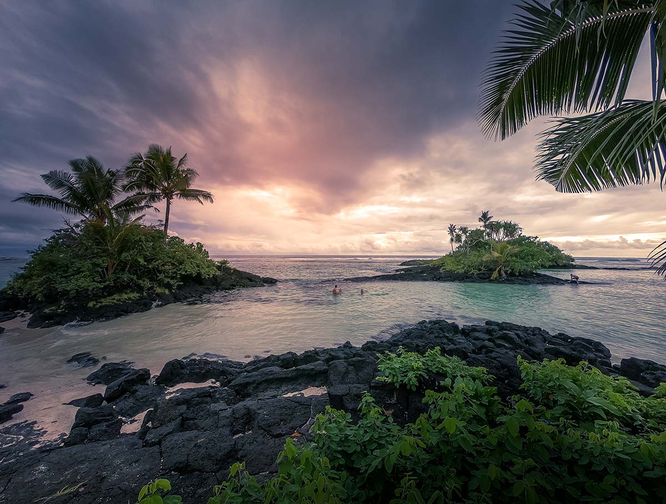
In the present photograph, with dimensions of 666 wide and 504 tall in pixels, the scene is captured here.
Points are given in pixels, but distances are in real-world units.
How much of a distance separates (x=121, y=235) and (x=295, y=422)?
15.3 m

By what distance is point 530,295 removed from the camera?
1789cm

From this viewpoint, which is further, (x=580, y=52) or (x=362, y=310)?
(x=362, y=310)

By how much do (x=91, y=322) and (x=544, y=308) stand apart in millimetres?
22156

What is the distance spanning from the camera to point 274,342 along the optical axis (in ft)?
27.5

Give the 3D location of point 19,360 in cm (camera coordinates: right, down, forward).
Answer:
(-845, 292, 659)

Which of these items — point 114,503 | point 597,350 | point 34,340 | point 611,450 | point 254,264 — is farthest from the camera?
point 254,264

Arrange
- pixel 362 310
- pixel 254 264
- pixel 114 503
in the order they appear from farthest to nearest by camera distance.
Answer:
1. pixel 254 264
2. pixel 362 310
3. pixel 114 503

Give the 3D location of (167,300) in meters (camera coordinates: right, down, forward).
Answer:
(-10.01, 2.96, 14.84)

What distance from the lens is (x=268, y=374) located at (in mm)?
5168

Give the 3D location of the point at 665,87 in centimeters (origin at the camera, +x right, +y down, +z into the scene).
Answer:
(337, -166, 248)

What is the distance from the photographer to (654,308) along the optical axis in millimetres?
12805

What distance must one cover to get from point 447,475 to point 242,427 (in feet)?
10.4

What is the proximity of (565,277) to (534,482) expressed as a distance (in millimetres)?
40356

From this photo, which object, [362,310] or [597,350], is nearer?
[597,350]

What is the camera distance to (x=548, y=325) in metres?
10.1

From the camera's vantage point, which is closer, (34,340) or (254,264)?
(34,340)

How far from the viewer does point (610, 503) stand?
45.9 inches

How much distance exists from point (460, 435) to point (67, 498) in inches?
150

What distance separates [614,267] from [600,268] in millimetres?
10199

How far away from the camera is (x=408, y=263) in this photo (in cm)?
7162

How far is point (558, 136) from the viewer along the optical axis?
3.76 meters

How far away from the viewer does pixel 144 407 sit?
4.43 m
